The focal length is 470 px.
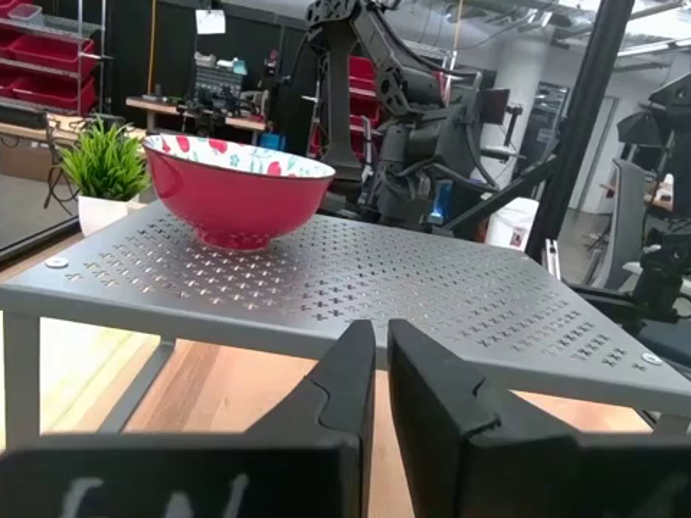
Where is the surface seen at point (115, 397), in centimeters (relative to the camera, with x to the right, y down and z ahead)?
(-18.3, 11.1, 36.6)

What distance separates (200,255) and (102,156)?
46.5 centimetres

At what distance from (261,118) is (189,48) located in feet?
2.532

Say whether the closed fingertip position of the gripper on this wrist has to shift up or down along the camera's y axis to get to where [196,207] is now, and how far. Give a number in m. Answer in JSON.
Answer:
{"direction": "up", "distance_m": 0.048}

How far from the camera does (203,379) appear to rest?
41.0 centimetres

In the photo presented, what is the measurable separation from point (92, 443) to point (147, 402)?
0.374 m

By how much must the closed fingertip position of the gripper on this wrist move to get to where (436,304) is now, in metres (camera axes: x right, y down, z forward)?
(0.042, 0.005, 0.152)

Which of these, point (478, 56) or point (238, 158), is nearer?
point (238, 158)

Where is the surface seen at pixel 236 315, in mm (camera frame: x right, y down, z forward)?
(-47, 25, 202)

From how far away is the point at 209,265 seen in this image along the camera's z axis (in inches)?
9.94

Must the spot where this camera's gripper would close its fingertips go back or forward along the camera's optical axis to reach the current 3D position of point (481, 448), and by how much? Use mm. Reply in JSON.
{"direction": "back", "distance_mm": 53}

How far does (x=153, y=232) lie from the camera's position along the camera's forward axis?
28.3cm

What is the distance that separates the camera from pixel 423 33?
148.09 inches

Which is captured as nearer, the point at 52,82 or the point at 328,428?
the point at 328,428

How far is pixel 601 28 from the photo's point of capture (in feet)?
2.218

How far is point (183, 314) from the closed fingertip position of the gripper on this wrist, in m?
0.115

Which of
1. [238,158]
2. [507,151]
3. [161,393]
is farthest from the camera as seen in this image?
[507,151]

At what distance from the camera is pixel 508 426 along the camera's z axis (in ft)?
0.198

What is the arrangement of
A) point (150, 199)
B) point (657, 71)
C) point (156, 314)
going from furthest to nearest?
point (657, 71) > point (150, 199) > point (156, 314)

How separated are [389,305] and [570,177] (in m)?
0.607

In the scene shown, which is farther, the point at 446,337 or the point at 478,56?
the point at 478,56

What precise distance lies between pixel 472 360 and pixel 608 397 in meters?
0.066

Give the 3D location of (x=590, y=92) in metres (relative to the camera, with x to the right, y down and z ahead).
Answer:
(0.366, -0.248, 0.697)

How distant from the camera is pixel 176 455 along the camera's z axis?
0.034m

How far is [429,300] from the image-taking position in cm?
26.7

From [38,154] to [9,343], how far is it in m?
4.037

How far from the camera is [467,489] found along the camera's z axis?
60 mm
